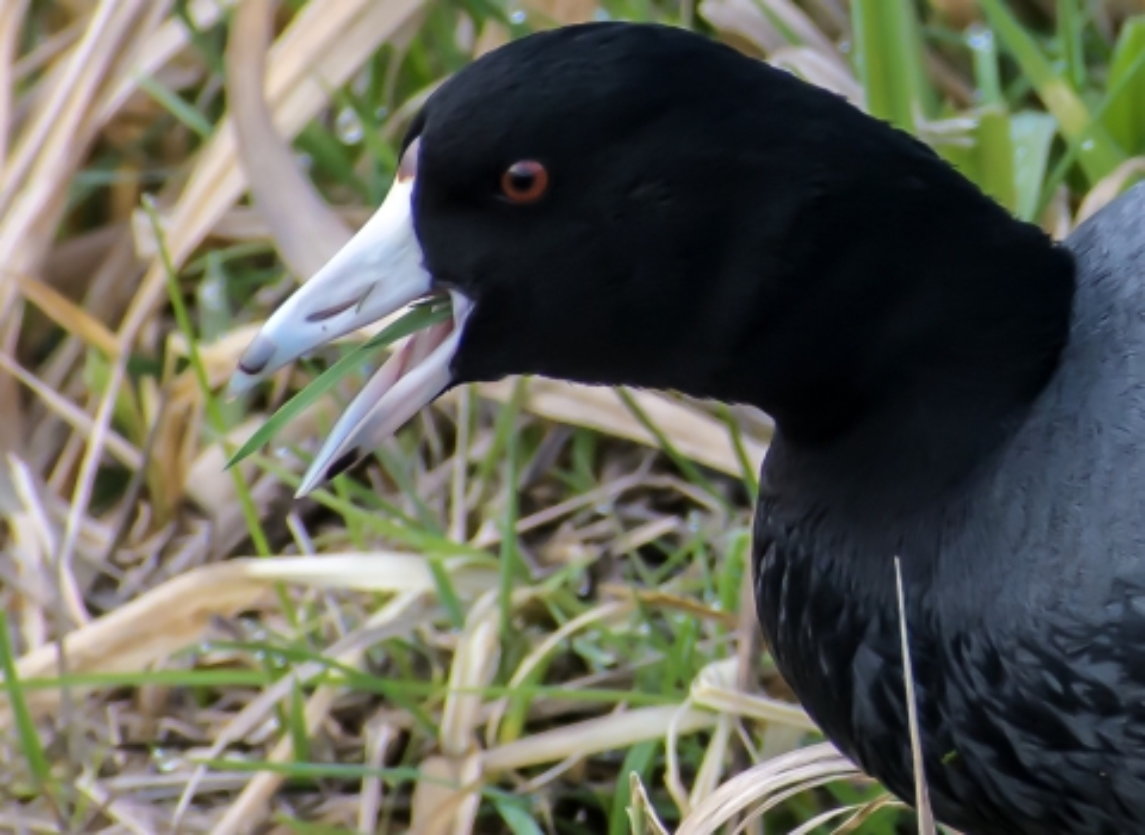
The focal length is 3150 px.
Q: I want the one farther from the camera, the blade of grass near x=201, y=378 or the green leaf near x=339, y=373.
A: That would be the blade of grass.
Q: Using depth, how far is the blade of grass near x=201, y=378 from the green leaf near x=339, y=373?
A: 7.3 cm
